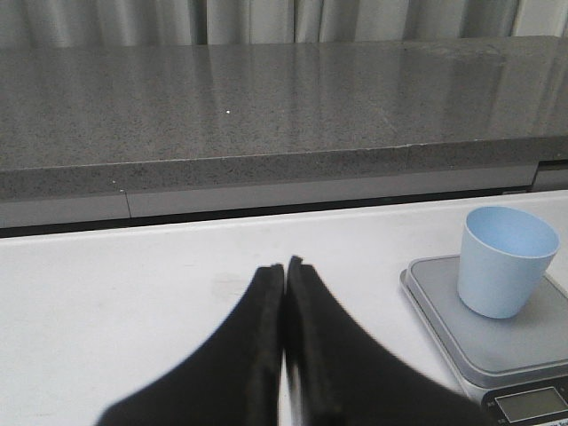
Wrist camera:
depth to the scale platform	0.372 m
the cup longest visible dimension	0.100 m
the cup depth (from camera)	0.374 m
